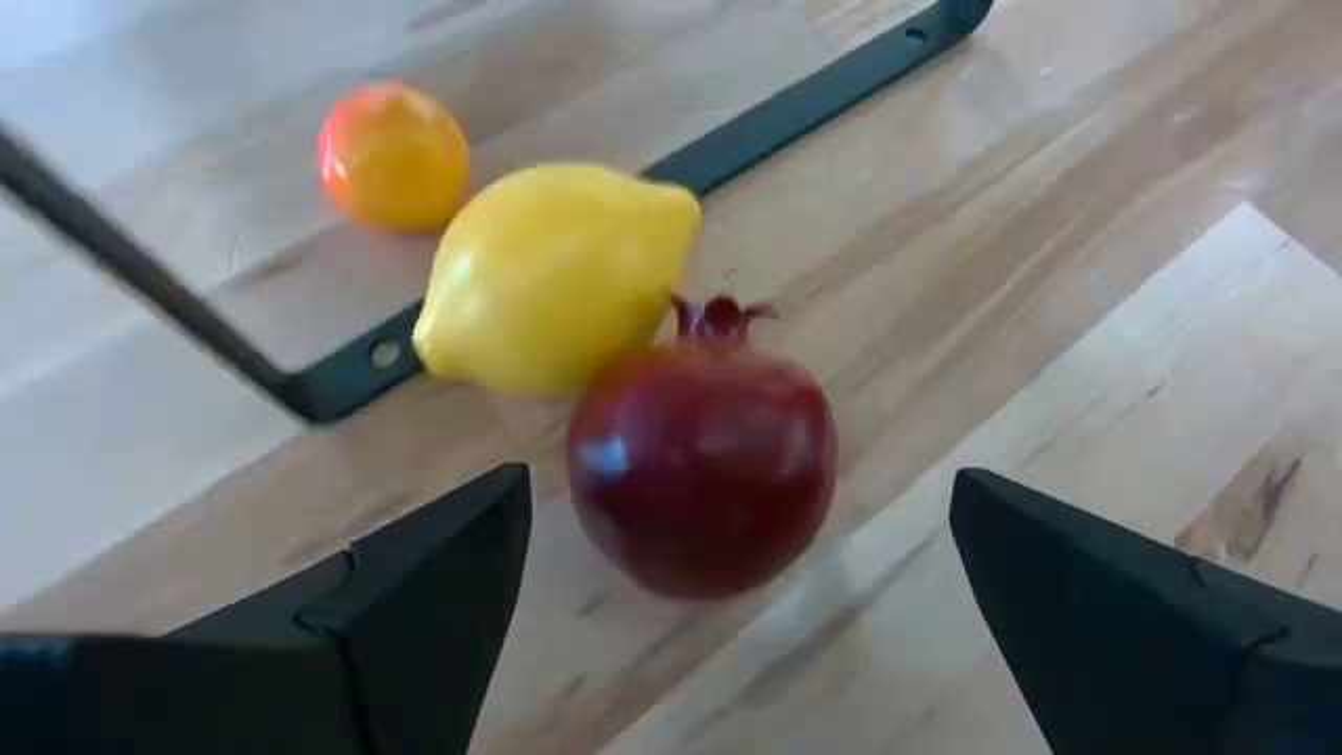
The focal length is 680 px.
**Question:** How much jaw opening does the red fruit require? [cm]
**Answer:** 4.6 cm

